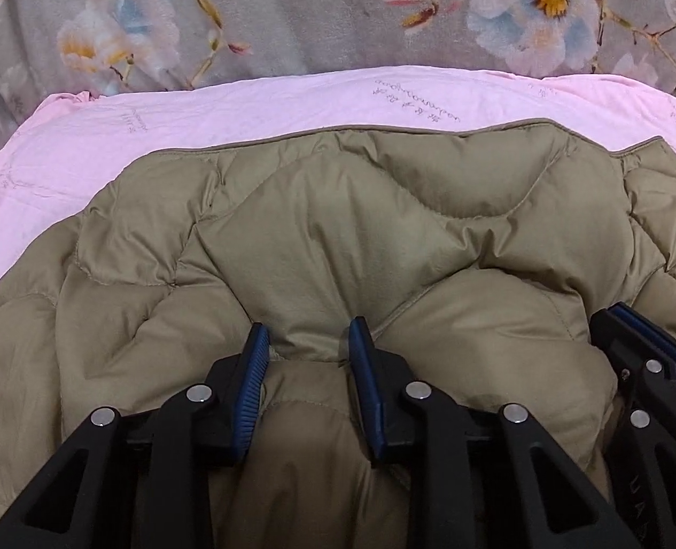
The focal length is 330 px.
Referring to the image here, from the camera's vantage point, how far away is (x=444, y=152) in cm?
12.0

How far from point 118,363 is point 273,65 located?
438 mm

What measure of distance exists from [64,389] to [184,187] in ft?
0.354

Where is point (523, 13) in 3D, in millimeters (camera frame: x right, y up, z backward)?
(259, 333, -276)

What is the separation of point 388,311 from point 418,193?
46 millimetres

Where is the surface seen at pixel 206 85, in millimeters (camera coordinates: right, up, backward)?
(-198, 287, -411)

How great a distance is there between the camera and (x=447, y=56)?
1.189ft

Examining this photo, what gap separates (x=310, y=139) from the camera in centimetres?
14.8

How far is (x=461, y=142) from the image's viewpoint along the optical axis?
4.74 inches

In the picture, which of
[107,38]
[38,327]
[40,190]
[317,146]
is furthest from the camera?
[107,38]

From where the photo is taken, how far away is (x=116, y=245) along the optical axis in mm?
122

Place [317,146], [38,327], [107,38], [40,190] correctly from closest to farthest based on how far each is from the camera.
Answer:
1. [38,327]
2. [317,146]
3. [40,190]
4. [107,38]

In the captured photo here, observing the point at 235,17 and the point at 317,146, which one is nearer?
the point at 317,146

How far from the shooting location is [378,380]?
0.272ft

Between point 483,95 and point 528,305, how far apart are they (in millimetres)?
288

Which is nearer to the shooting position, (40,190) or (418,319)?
(418,319)

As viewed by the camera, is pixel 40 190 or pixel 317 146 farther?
pixel 40 190

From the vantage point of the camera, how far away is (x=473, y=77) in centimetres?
34.1

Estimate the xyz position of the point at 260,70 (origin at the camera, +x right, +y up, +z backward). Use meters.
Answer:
(-0.105, 0.289, -0.390)

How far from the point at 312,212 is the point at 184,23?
42.9 cm

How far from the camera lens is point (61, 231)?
4.81 inches

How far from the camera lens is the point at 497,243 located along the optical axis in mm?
110

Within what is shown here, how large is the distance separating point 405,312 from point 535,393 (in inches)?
2.13
